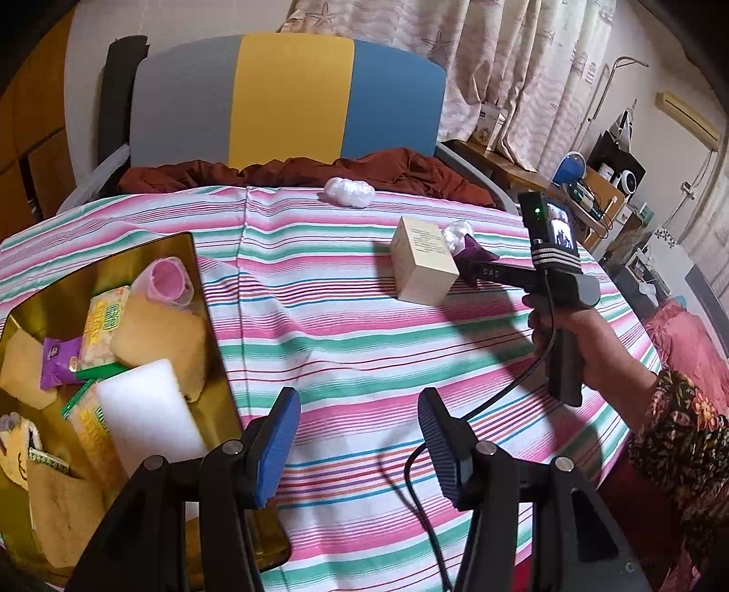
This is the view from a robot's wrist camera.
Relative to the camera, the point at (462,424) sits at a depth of 9 cm.
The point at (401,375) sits 24 cm from the camera.
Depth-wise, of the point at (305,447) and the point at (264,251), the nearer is the point at (305,447).
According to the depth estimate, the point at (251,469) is 7 cm from the camera.
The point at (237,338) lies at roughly 23 cm from the camera.
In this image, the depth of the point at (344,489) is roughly 17 cm.
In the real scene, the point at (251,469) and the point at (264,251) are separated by 29 cm, point to point.
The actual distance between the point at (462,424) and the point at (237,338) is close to 20 cm.
